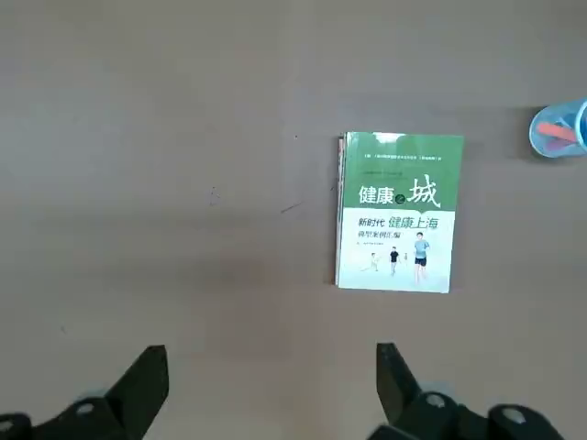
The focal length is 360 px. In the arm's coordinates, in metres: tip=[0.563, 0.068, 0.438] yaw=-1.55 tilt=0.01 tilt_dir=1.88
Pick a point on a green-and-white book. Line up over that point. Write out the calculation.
Green-and-white book: pixel (396, 212)
Going straight down, the gripper lands at: (291, 224)
Offset right in the image ~ 0.160 m
Offset up in the image ~ 0.022 m
Image right, in the arm's axes = (cos(yaw), sin(yaw)) = (cos(-1.55), sin(-1.55)) = (0.021, -1.000)
Image up, in the arm's axes = (-sin(yaw), cos(yaw)) = (1.000, 0.021)
Move = offset right * image right + offset up * image up = 0.160 * (0.021, -1.000) + 0.022 * (1.000, 0.021) = (0.025, -0.160) m
Goal = tip + move = (0.563, 0.068) + (0.025, -0.160) = (0.588, -0.092) m
Length of the move = sqrt(0.025**2 + (-0.160)**2) = 0.162 m
Lined up already (within 0.02 m)? 0.162 >= 0.02, so no
